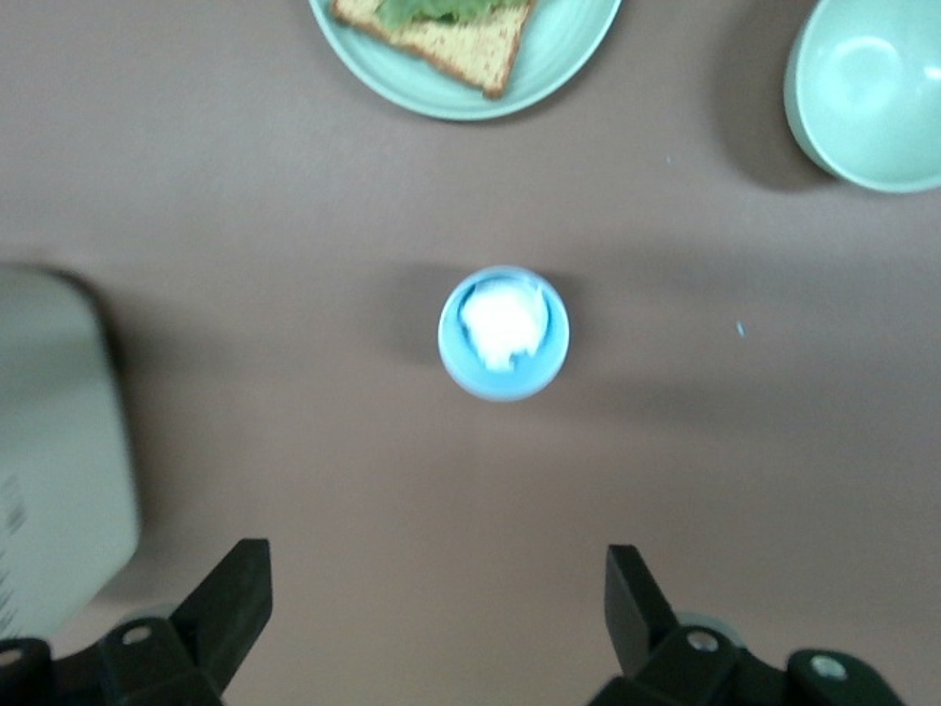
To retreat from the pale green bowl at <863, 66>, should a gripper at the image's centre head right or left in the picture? Left.
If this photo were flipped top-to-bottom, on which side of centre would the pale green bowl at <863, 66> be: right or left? Right.
